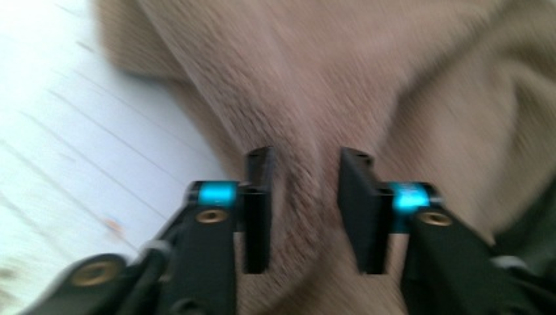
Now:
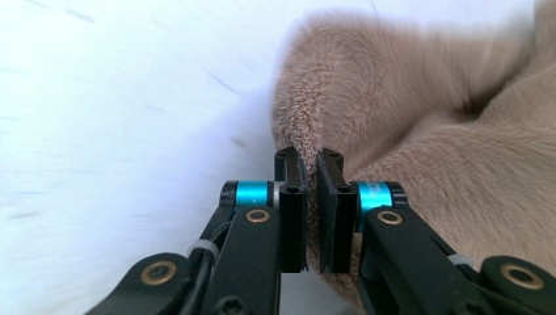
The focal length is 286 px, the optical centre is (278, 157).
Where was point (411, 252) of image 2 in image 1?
on the gripper
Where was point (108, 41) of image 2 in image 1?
out of view
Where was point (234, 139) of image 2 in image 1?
[81, 45]
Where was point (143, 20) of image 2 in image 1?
out of view
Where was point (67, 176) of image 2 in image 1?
out of view
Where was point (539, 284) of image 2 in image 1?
on the gripper
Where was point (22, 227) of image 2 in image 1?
out of view
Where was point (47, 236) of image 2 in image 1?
out of view
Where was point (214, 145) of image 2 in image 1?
[64, 51]
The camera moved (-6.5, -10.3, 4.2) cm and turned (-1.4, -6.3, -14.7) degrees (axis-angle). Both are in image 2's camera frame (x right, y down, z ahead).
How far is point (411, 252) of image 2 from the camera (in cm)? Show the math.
Match in image 1: it moves with the camera, so can't triangulate
Estimated depth ~ 5.9 cm
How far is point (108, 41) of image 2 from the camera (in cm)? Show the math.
Match in image 1: out of view, so can't triangulate
Estimated depth ~ 19.1 cm
